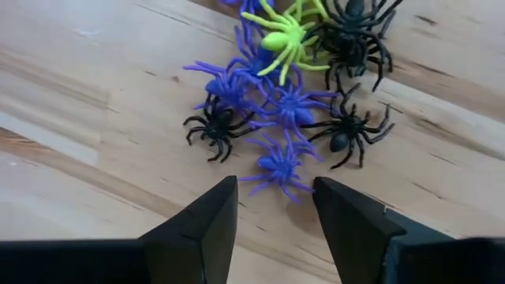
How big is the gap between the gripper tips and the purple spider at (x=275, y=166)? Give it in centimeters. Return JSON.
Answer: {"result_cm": 0.8}
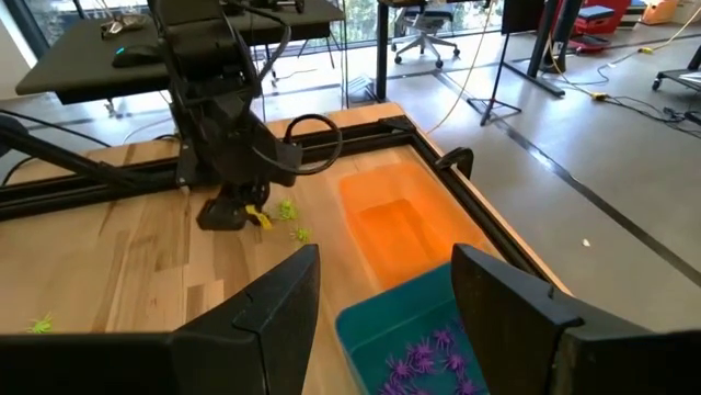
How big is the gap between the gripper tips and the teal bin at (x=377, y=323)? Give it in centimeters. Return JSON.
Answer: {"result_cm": 29.5}
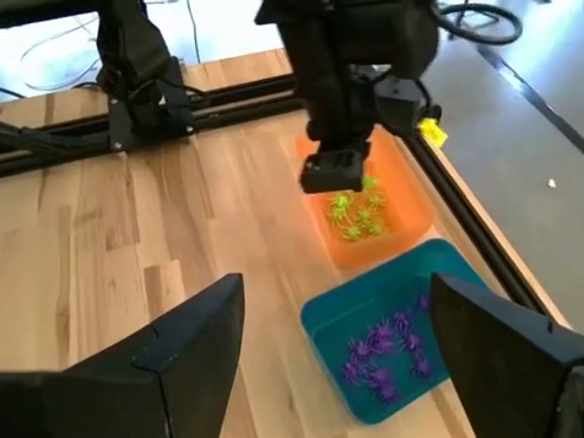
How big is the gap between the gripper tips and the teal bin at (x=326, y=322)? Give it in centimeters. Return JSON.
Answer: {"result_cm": 34.7}
